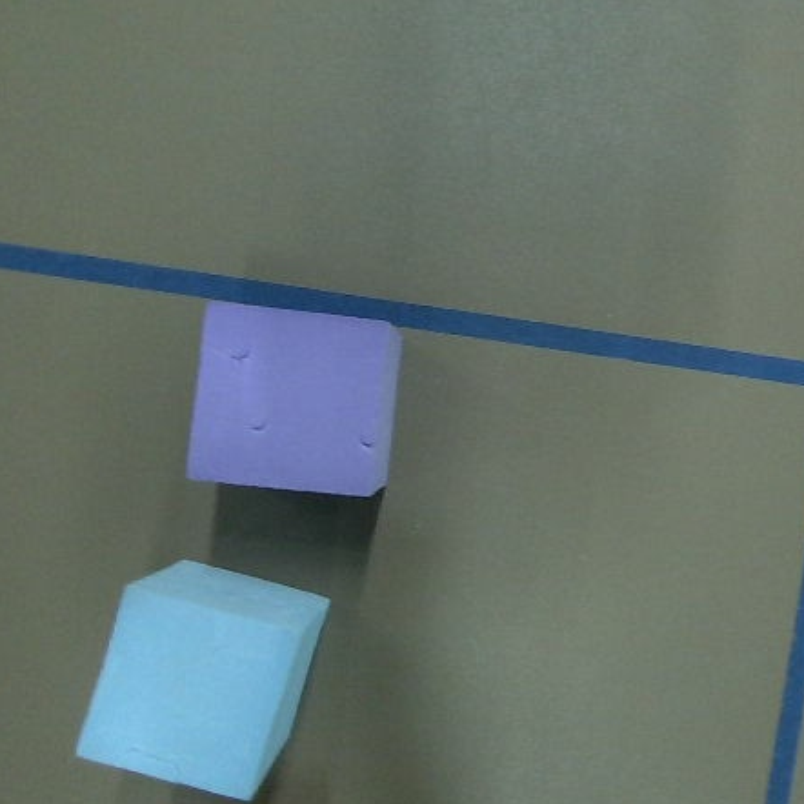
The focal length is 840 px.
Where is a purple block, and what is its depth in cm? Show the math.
Location: (297, 386)
Endpoints: (285, 488), (305, 313)
Size in the image = √((305 - 285)² + (488 - 313)²) = 176 px
Physical size ≈ 5.9 cm
Depth = focal length · physical size / size in the image = 840 · 5.9 / 176 = 28.2 cm
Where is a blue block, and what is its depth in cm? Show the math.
Location: (208, 659)
Endpoints: (171, 780), (234, 573)
Size in the image = √((234 - 171)² + (780 - 573)²) = 216 px
Physical size ≈ 7.7 cm
Depth = focal length · physical size / size in the image = 840 · 7.7 / 216 = 29.9 cm
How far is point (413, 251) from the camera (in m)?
0.34
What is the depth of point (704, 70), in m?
0.35
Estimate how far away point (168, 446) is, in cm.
33.7
